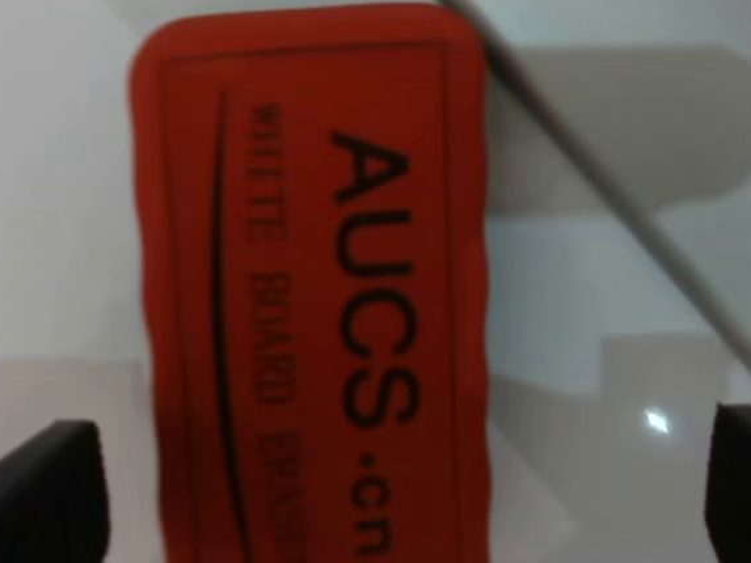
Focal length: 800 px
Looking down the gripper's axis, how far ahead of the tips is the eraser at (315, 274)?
22 mm
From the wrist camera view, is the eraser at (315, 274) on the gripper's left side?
yes
